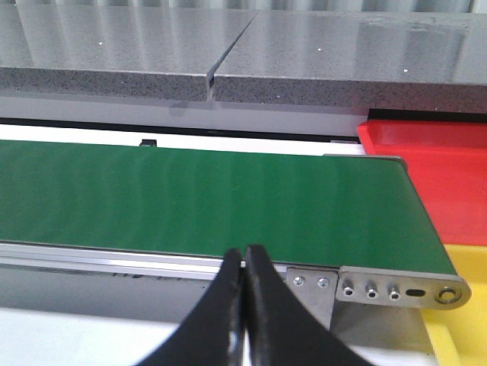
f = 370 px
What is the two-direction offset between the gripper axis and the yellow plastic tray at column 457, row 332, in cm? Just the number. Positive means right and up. [+16.0, -14.1]
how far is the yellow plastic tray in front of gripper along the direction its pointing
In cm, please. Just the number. 12.9
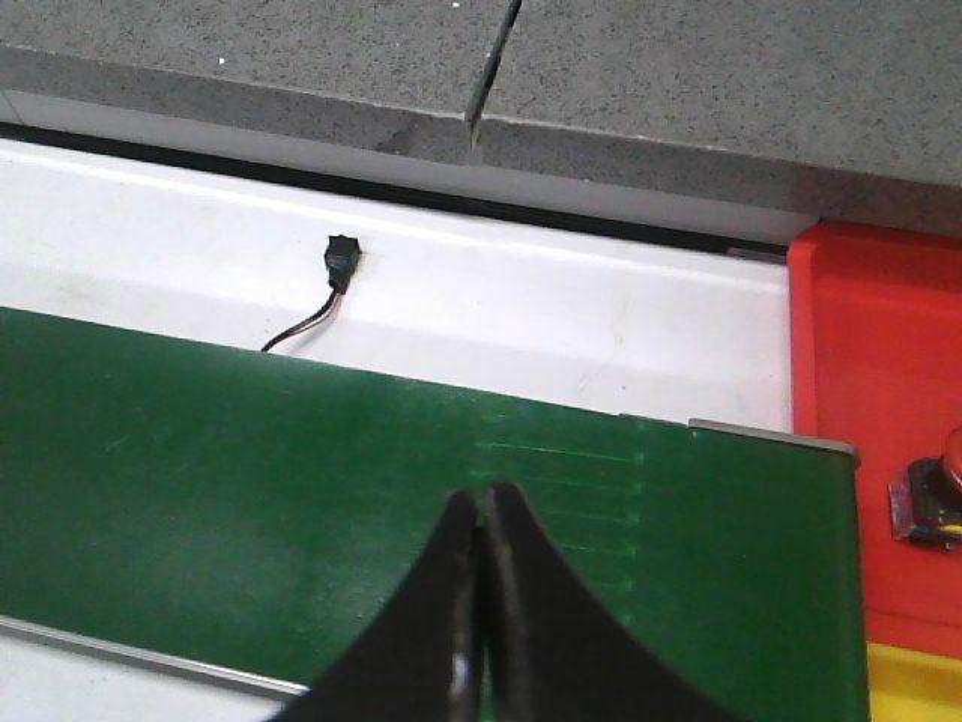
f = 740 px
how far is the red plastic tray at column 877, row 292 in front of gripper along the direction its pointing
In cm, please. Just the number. 36.5
